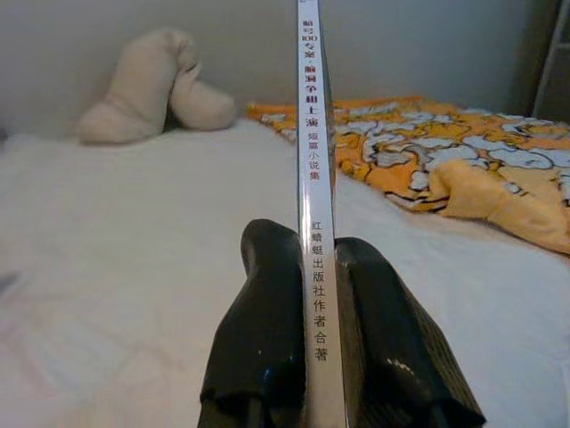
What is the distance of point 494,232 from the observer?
1.730 ft

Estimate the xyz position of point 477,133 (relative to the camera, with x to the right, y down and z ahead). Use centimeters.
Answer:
(51.3, -21.8, 97.5)

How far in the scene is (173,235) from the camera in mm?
564

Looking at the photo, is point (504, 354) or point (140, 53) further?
point (140, 53)

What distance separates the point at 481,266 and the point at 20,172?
3.249 ft

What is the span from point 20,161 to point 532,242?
1128 mm

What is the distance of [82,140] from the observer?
106.3cm

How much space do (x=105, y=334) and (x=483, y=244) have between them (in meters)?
0.49

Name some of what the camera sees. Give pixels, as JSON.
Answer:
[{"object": "grey wall", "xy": [401, 45]}]

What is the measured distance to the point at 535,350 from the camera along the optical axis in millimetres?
350

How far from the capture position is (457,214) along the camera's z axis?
1.845 ft

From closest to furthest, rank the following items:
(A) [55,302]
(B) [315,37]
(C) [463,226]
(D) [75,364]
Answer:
1. (B) [315,37]
2. (D) [75,364]
3. (A) [55,302]
4. (C) [463,226]

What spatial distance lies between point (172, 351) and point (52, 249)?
0.31 m

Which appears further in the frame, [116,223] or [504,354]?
[116,223]

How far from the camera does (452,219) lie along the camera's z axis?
1.870 ft

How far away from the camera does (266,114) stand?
1286 millimetres

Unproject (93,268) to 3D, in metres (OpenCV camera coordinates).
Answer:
(-0.263, 0.074, 0.489)

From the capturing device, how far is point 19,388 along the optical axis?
321 mm
